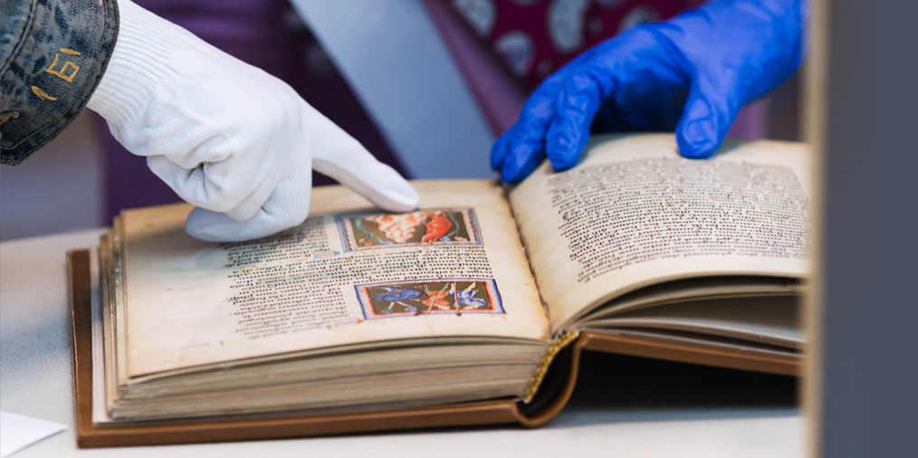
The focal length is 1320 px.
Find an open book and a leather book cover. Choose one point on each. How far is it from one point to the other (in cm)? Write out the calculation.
Open book: pixel (456, 288), depth: about 69.9 cm
Leather book cover: pixel (376, 420), depth: about 65.5 cm
Offset in the image plane: about 7.5 cm
Depth offset = 69.9 - 65.5 = 4.4 cm
Distance = sqrt(offset in the image plane^2 + depth offset^2) = sqrt(7.5^2 + 4.4^2) = 8.7 cm
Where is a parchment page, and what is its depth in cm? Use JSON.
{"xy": [329, 279], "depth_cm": 71.0}
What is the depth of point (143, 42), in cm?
70.0
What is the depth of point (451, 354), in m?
0.650
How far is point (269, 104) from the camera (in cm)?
73.5
